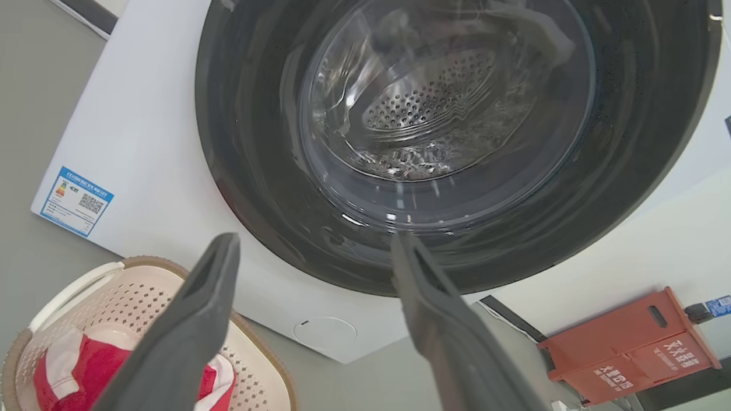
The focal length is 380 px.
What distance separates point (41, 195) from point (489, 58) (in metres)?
0.583

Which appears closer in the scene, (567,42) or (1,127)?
(567,42)

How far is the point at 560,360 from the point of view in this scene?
1454 mm

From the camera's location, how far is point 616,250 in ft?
4.153

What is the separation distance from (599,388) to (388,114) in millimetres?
1501

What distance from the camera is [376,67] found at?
403 millimetres

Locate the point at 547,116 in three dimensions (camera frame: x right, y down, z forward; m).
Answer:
(0.197, -0.098, 0.433)

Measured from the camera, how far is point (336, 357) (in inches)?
29.46

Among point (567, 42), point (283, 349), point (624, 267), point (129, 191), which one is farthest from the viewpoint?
point (624, 267)

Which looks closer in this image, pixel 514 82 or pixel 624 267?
pixel 514 82

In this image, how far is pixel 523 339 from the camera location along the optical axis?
148.3cm

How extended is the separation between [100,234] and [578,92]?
2.044ft

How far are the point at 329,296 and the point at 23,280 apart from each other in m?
0.419

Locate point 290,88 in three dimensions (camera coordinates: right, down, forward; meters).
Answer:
(-0.076, -0.120, 0.376)

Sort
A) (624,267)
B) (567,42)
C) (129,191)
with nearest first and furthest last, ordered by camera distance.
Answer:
(567,42), (129,191), (624,267)

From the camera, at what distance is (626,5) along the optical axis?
329 millimetres

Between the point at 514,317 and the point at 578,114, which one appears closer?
the point at 578,114

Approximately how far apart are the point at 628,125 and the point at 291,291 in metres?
0.478

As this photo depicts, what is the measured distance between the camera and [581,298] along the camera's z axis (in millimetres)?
1419

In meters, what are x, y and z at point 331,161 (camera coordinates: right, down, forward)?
(-0.042, -0.053, 0.452)

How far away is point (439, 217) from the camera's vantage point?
1.679ft

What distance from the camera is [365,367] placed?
2.750ft

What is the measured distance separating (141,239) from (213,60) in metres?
0.315
